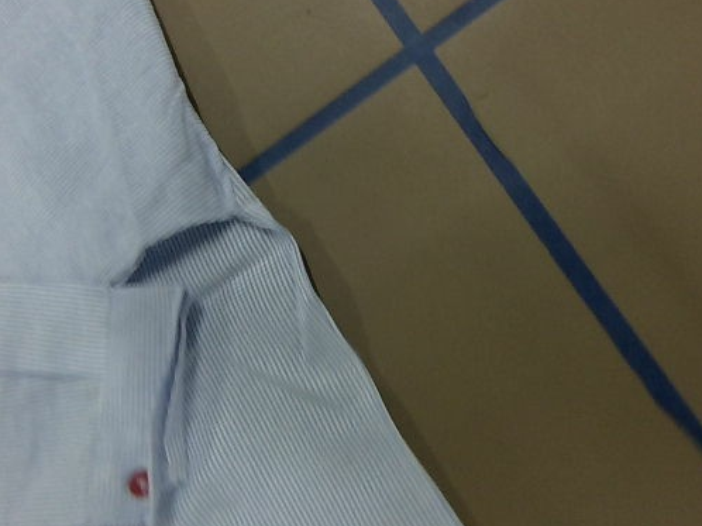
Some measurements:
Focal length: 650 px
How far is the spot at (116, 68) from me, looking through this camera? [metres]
The spot at (116, 68) sits about 0.338 m away.
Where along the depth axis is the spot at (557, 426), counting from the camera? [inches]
I'd say 10.9 in.
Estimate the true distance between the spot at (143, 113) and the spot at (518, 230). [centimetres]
Close to 19.3 cm.
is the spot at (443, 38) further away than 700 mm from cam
No
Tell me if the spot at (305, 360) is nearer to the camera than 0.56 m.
Yes
